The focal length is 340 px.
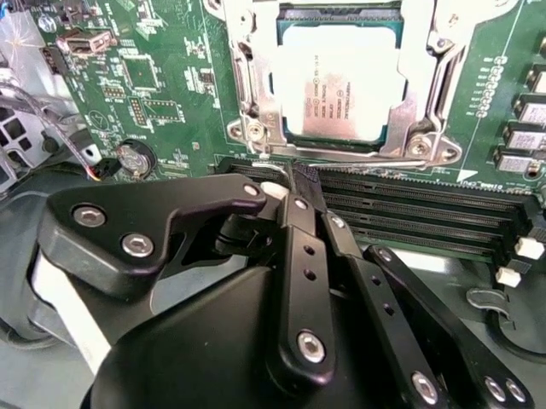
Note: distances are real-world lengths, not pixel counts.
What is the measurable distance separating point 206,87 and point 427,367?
5.28 inches

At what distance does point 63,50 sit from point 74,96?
25 mm

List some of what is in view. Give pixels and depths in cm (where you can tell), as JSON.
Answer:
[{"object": "cover", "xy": [247, 94], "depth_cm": 14.1}, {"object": "cpu", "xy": [341, 82], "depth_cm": 12.4}, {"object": "thin lever wire", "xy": [370, 164]}]

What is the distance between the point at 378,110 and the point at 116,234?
0.332 ft

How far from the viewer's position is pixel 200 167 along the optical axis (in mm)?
187

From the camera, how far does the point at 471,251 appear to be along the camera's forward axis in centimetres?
16.1

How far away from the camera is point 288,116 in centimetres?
14.0

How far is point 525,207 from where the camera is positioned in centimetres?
13.4

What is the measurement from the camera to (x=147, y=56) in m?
0.151

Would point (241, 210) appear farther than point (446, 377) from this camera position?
Yes

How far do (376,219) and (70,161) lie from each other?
0.738 ft

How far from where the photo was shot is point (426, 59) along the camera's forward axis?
0.367 ft

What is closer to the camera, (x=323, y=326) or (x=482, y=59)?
(x=323, y=326)

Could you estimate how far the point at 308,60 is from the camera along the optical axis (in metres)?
0.122

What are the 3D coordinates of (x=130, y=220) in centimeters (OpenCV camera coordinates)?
(-3.2, 0.4, 7.7)

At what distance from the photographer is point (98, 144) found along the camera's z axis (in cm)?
20.2

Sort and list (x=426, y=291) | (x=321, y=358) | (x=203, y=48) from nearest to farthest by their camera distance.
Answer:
(x=321, y=358)
(x=426, y=291)
(x=203, y=48)

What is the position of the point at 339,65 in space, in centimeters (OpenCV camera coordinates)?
(2.4, -4.9, 12.0)
